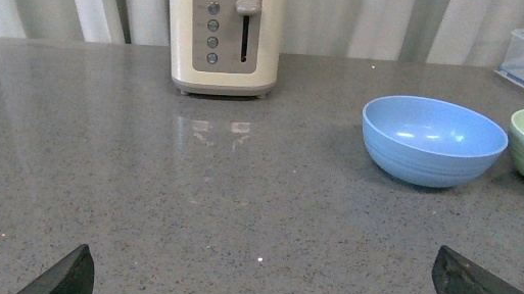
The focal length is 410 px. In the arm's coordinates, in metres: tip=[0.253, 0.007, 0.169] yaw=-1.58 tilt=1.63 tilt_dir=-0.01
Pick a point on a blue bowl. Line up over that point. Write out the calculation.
Blue bowl: pixel (454, 138)
Where the gripper would land: below the picture
Gap right in the picture ≈ 0.250 m
Gap up in the picture ≈ 0.333 m
Picture right, in the arm's axes = (cos(yaw), sin(yaw)) = (cos(-1.58), sin(-1.58)) = (-0.009, -1.000)
Picture up, in the arm's axes = (-sin(yaw), cos(yaw)) = (1.000, -0.009)
Move = gap right * picture right + gap up * picture up = 0.250 * (-0.009, -1.000) + 0.333 * (1.000, -0.009) = (0.331, -0.253) m
New position = tip + move = (0.253, 0.007) + (0.331, -0.253) = (0.584, -0.246) m
Length of the move = sqrt(0.331^2 + (-0.253)^2) = 0.417 m
Already lined up (within 0.02 m)? 0.417 >= 0.02, so no
